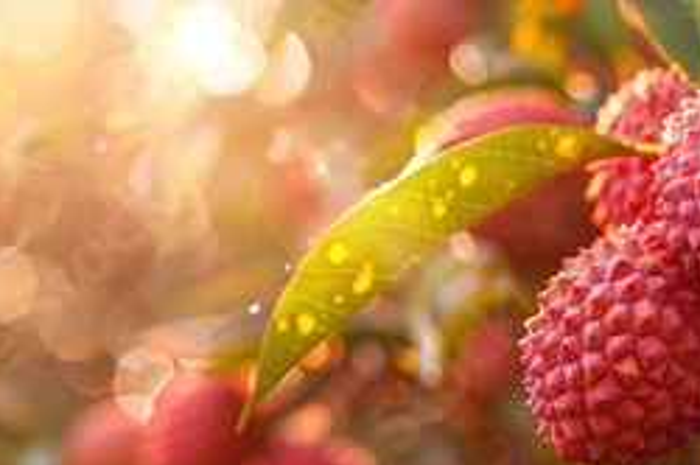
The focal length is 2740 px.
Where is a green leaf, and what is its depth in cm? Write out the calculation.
Position in the image: (410, 231)
Endpoints: (242, 415), (575, 127)
Apparent span = sqrt((575 - 242)**2 + (415 - 127)**2) = 440 px
Real span ~ 6.3 cm
Depth = focal length * real span / apparent span = 2740 * 6.3 / 440 = 39.2 cm
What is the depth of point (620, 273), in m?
0.377
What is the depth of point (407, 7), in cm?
56.8
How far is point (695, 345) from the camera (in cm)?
37.2
